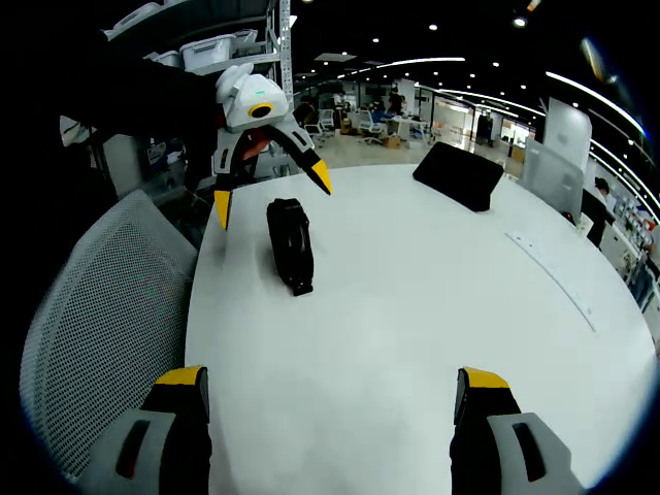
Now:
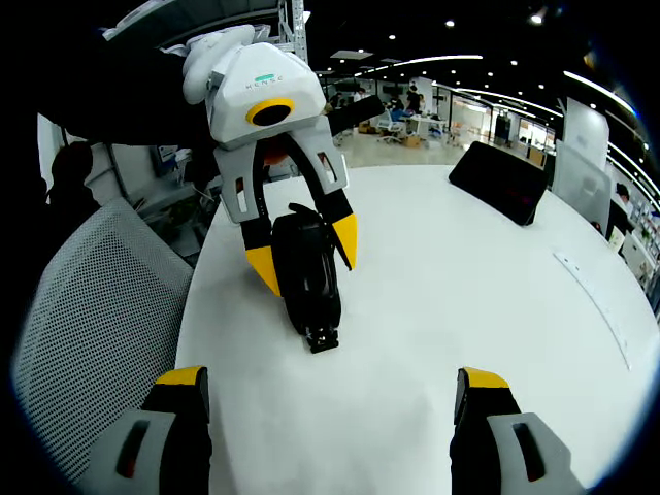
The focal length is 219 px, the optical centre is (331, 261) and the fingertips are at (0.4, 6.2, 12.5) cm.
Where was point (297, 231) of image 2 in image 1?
[284, 210]
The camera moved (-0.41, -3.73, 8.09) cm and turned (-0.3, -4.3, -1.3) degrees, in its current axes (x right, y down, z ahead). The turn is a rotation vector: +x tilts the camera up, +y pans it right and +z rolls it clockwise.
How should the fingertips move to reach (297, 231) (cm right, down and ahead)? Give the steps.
Same point in image 1: (284, 210)
Lens distortion: too large to triangulate
Depth by eye ~ 15.8 cm
Right of the camera = (x - centre x) * depth / focal length = (297 - 331) * 15.8 / 219 = -2.5 cm
Down from the camera = (y - centre y) * depth / focal length = (231 - 261) * 15.8 / 219 = -2.2 cm
From the fingertips = (right, down, depth) - fingertips = (-2.5, -2.2, 15.8) - (0.4, 6.2, 12.5) = (-2.9, -8.4, 3.3) cm
Between the fingers? no
